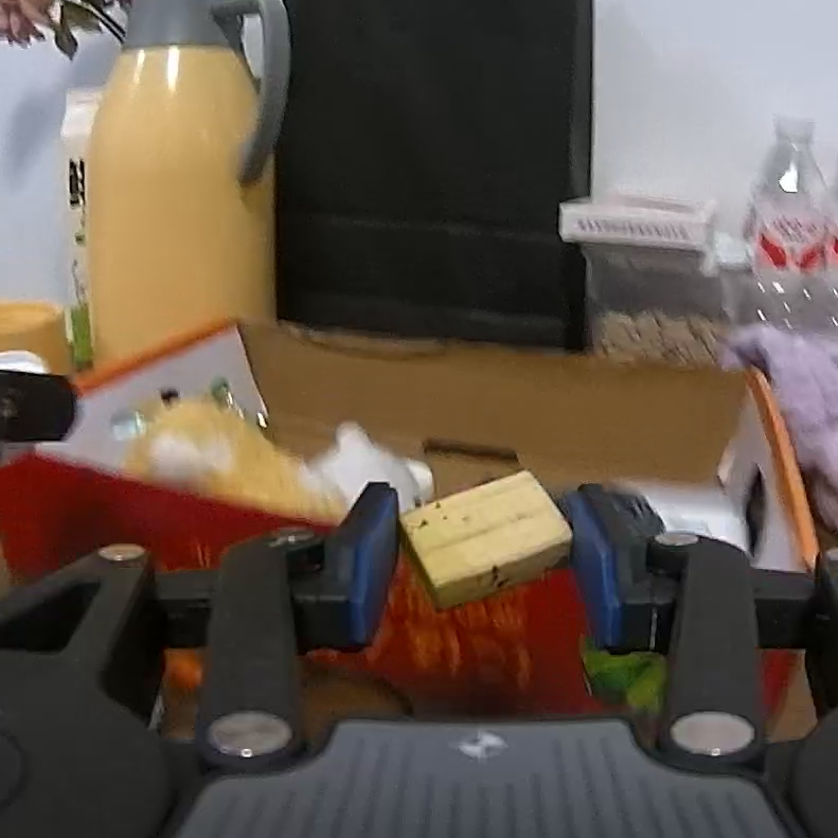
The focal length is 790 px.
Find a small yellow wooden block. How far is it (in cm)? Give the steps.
Pixel: (485, 539)
Edge pixels: (416, 565), (559, 512)
Apparent size = √((559 - 416)² + (565 - 512)²) = 153 px
Actual size ≈ 2.5 cm
Distance from the camera = focal length × actual size / apparent size = 790 × 2.5 / 153 = 12.9 cm
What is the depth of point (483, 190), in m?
0.567
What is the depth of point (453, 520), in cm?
12.9
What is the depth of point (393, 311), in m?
0.604
